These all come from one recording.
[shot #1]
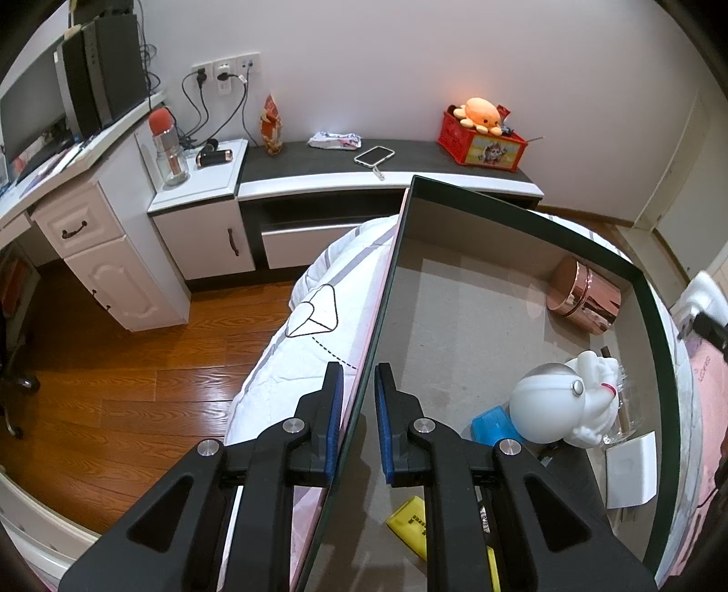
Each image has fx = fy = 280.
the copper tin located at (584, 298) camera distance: 0.153 meters
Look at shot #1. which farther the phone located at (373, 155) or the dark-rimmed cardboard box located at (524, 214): The phone
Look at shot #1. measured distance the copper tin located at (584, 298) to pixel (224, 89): 1.106 meters
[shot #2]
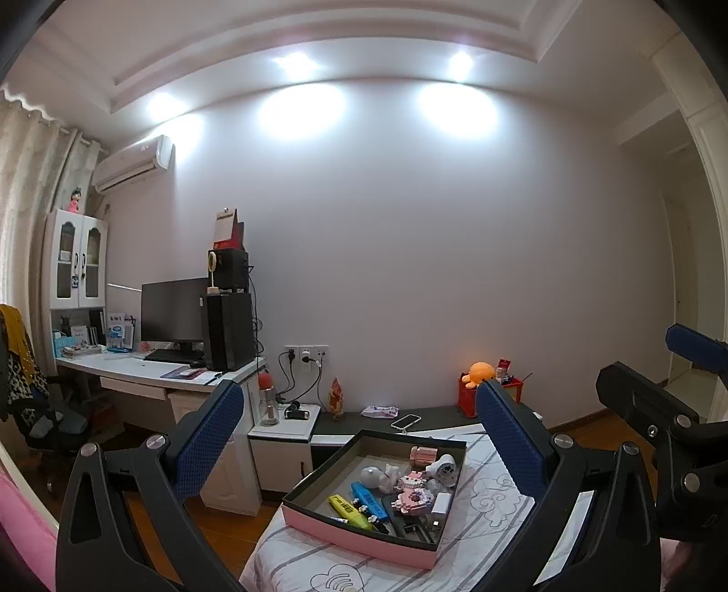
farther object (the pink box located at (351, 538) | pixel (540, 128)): Pixel (540, 128)
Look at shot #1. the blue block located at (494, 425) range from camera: 0.122 meters
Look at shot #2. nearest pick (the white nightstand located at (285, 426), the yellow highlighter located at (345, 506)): The yellow highlighter
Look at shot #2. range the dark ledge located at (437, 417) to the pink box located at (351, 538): 1.199 meters
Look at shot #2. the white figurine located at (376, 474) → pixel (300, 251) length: 1.289 meters
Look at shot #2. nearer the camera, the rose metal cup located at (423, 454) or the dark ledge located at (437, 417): The rose metal cup
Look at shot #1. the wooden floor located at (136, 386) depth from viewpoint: 0.768 meters
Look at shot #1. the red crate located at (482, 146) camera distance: 0.897 meters
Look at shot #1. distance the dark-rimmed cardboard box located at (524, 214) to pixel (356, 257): 0.130 meters
